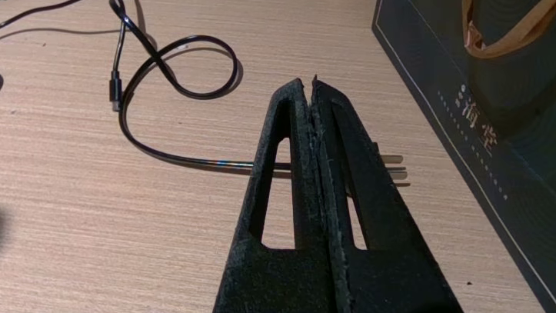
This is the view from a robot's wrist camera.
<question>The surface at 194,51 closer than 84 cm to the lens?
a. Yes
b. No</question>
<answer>a</answer>
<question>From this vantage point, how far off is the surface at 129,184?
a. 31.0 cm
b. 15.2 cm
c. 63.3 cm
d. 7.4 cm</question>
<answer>a</answer>
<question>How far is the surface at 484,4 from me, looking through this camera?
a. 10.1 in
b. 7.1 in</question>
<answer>a</answer>
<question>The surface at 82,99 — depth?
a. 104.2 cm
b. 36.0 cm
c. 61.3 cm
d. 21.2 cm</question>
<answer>b</answer>
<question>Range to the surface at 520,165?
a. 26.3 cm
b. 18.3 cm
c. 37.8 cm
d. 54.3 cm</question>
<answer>a</answer>
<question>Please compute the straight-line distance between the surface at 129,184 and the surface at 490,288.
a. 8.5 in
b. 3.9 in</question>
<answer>a</answer>
